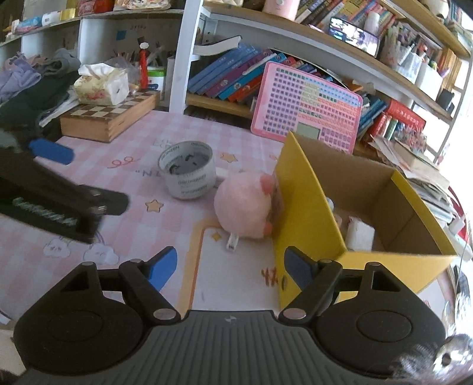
1. Is the pink plush toy more than 40 mm wide? (Y/N)
Y
2. Where the yellow cardboard box near <368, 190> is the reference, is the pink plush toy right or left of it in the photo?
Left
